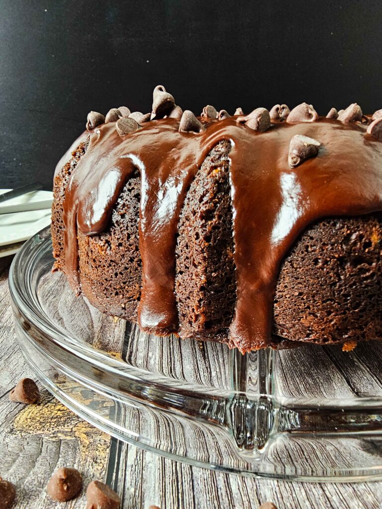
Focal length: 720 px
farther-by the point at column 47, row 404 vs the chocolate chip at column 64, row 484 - 0.04 metres
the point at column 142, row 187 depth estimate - 0.23 metres
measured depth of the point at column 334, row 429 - 0.21 metres
